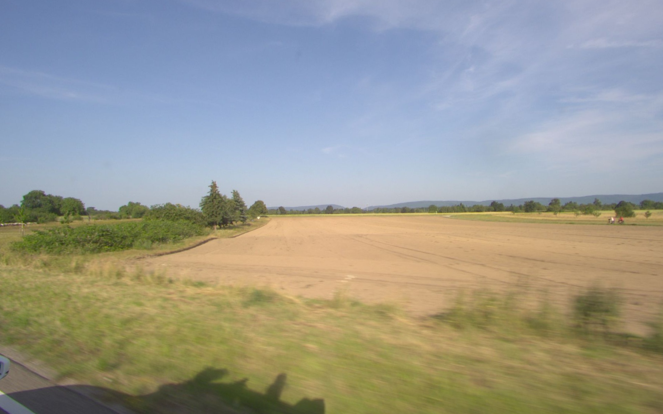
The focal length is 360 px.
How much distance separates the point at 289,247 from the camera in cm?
2943

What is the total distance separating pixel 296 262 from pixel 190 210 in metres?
34.3

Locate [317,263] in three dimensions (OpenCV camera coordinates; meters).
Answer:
(-0.70, 2.66, 17.60)

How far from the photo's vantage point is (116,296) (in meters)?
7.91

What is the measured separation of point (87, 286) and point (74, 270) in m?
4.58

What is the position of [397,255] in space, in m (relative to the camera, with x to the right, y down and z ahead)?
(3.81, 2.68, 20.79)

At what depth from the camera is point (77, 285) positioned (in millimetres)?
9304

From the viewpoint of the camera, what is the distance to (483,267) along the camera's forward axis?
1519 centimetres

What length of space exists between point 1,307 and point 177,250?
76.6 ft

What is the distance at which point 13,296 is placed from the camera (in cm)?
791

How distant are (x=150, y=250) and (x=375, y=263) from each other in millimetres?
18677

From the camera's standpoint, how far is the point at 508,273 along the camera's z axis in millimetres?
13559

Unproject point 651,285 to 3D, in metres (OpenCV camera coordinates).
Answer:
(9.39, 2.20, 10.59)

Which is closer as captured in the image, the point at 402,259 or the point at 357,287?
the point at 357,287

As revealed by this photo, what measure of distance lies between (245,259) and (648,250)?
24.3 meters

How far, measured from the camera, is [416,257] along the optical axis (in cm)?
1915

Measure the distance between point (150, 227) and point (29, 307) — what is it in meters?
30.0

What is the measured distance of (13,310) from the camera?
20.9 feet

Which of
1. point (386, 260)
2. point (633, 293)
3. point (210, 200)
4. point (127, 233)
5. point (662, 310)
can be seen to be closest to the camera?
point (662, 310)

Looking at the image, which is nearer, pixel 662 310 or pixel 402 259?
pixel 662 310

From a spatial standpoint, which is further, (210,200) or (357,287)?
(210,200)

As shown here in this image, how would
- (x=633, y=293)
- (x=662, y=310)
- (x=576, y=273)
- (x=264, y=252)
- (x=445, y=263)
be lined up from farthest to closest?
(x=264, y=252) → (x=445, y=263) → (x=576, y=273) → (x=633, y=293) → (x=662, y=310)

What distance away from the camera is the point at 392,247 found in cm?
2633
